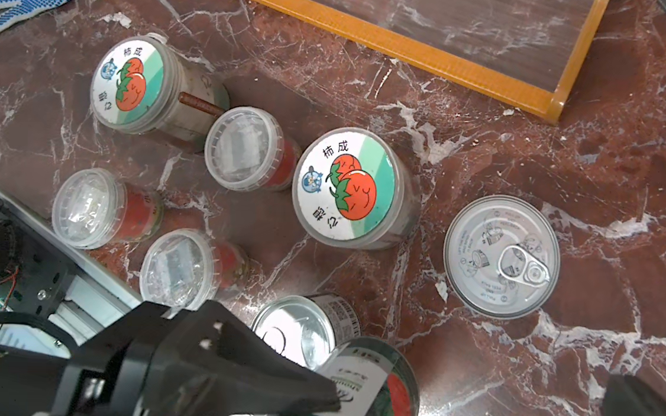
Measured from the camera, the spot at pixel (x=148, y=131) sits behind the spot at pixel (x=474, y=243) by 14 centimeters.
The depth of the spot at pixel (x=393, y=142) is 38 centimeters.
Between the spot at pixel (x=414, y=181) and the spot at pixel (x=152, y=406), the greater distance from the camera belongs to the spot at pixel (x=414, y=181).
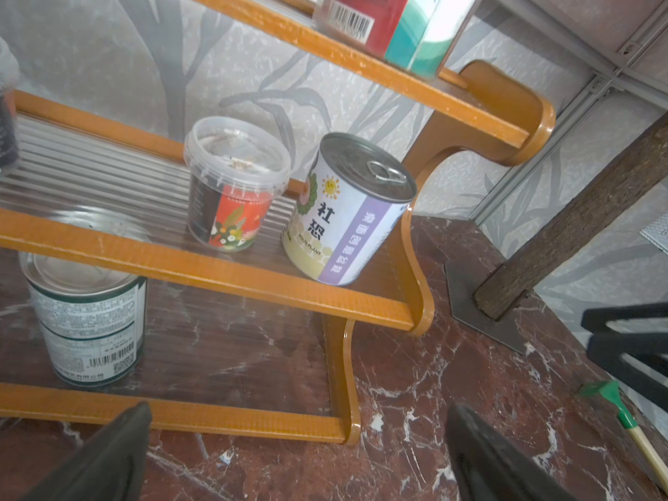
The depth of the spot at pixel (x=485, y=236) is 85 centimeters.
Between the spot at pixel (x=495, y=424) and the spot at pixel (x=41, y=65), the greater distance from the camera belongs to the spot at pixel (x=495, y=424).
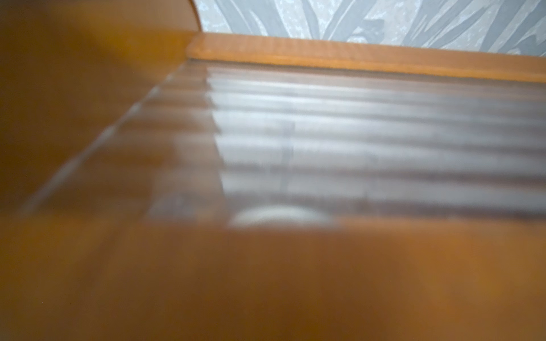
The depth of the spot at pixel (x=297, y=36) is 30 centimeters.
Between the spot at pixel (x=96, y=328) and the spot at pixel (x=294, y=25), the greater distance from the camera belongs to the spot at pixel (x=294, y=25).
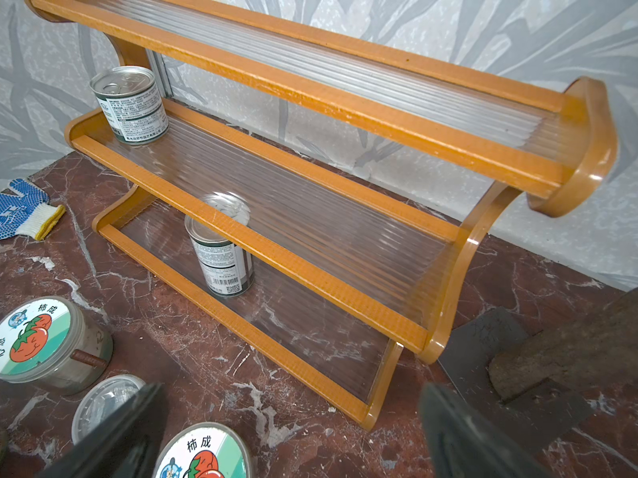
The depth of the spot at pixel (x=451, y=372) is 38 centimeters.
